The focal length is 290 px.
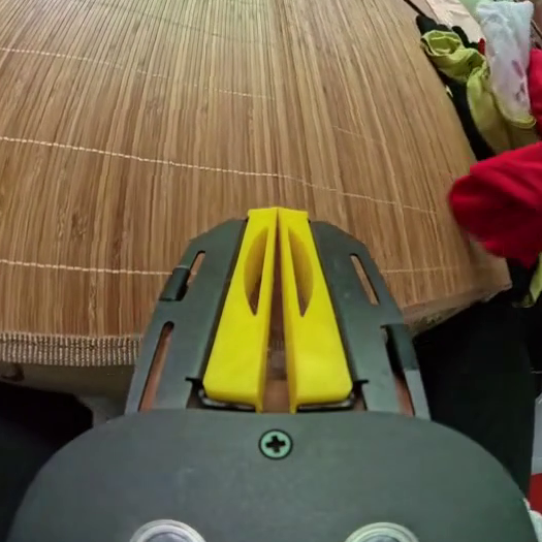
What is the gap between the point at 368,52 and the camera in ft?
1.17

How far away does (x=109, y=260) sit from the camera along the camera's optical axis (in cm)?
15.9

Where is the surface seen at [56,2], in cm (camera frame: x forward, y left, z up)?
(13.7, 19.6, 22.2)

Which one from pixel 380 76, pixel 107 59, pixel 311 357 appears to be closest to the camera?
pixel 311 357

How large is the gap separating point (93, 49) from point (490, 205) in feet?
1.60

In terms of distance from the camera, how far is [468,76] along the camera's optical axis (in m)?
0.49

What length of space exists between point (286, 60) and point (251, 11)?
0.08 meters

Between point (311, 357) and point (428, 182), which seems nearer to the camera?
point (311, 357)

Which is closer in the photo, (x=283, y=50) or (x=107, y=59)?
(x=107, y=59)

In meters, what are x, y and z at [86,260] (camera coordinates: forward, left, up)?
(0.151, 0.108, 0.002)

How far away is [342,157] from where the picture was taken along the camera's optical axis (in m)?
0.28

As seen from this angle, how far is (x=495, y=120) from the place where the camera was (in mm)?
445

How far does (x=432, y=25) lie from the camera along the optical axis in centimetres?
53.4

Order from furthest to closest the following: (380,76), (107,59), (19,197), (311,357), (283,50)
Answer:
1. (380,76)
2. (283,50)
3. (107,59)
4. (19,197)
5. (311,357)

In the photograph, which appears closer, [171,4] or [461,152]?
[171,4]

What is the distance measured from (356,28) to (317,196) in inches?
14.36

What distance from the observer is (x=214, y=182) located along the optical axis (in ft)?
0.66

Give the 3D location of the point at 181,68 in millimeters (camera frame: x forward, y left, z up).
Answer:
(197, 78, 166)

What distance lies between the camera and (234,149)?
21.2 centimetres

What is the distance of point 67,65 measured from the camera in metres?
0.15

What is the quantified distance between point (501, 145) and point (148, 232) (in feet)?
2.22

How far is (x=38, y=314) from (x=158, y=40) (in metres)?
0.23

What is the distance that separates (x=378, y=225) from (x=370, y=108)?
0.542 feet
